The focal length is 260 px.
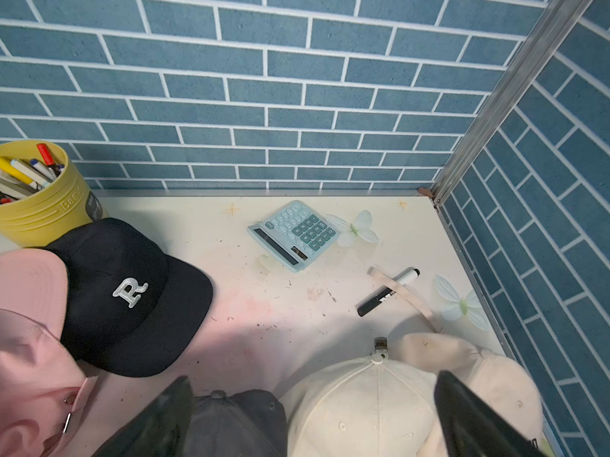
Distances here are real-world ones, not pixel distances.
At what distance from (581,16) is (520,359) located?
52.7 cm

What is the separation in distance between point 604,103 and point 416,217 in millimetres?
318

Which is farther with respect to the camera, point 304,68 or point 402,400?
point 304,68

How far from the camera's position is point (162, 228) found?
50.0 centimetres

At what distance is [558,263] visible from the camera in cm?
41.7

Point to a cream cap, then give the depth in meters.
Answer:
(372, 406), 0.271 meters

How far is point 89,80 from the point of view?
1.324 feet

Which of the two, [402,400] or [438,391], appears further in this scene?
[402,400]

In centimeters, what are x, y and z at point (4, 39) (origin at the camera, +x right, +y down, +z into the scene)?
(-40.2, -23.6, 35.5)

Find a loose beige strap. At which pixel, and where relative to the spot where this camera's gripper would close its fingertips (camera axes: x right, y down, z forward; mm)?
(402, 292), offset (174, 55, 365)

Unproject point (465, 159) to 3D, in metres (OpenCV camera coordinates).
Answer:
(0.354, -0.142, 0.569)

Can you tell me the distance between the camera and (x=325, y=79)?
440 mm

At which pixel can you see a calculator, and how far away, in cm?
(294, 236), 49.4 cm

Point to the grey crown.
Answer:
(231,424)

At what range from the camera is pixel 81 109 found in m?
0.43

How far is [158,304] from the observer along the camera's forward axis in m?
0.40

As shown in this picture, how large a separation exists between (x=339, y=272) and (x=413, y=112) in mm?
321

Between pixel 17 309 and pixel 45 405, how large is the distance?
0.11 meters

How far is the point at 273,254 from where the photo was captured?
0.44 m

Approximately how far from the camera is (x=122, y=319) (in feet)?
1.13

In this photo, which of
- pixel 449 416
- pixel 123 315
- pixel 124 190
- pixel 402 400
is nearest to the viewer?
pixel 449 416
